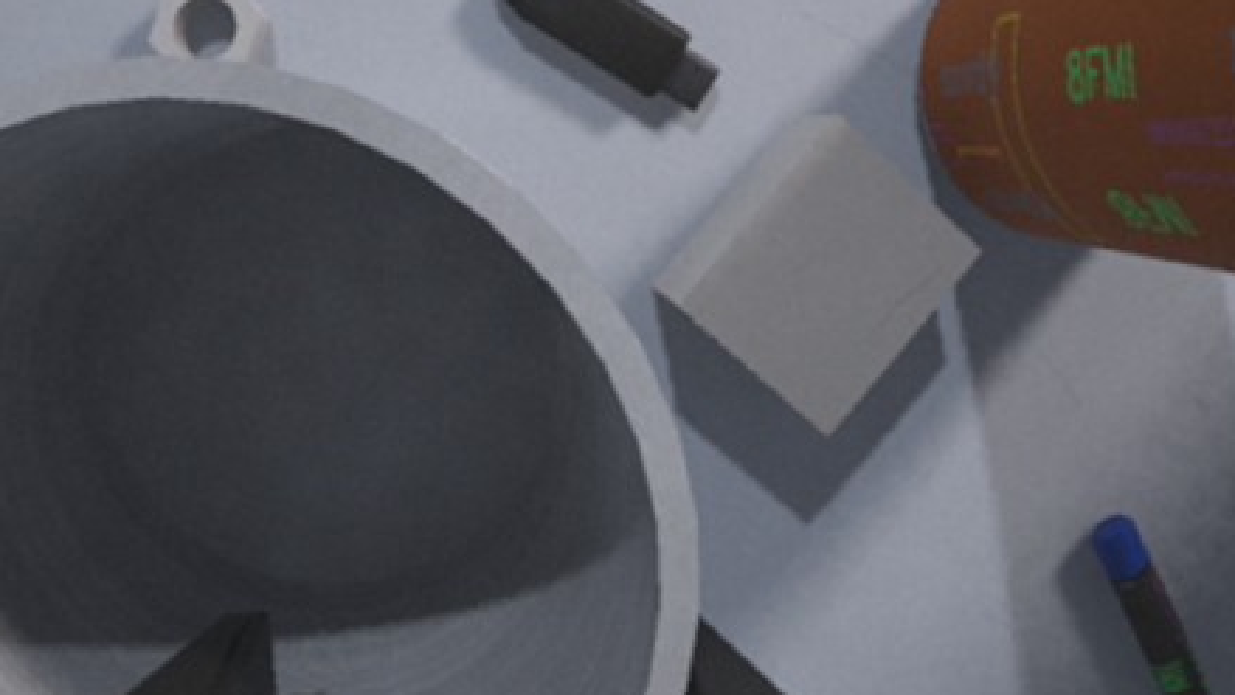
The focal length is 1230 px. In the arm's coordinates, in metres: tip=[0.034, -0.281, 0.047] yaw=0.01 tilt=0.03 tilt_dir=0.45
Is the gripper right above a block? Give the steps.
Block: at (817, 268)
Going straight down, the gripper lands at: (460, 500)
Error right in the image: about 0.052 m
Error up in the image: about 0.039 m
Image right, in the arm's axes = (cos(yaw), sin(yaw)) = (cos(0.01), sin(0.01)) = (1.000, 0.010)
Image up, in the arm's axes = (-sin(yaw), cos(yaw)) = (-0.010, 1.000)
Move = error right * image right + error up * image up = 0.052 * (1.000, 0.010) + 0.039 * (-0.010, 1.000) = (0.052, 0.040) m
New position = tip + move = (0.034, -0.281) + (0.052, 0.040) = (0.086, -0.241) m
Length of the move = sqrt(0.052^2 + 0.040^2) = 0.066 m
Lined up (within 0.02 m)? 0.066 >= 0.02, so no
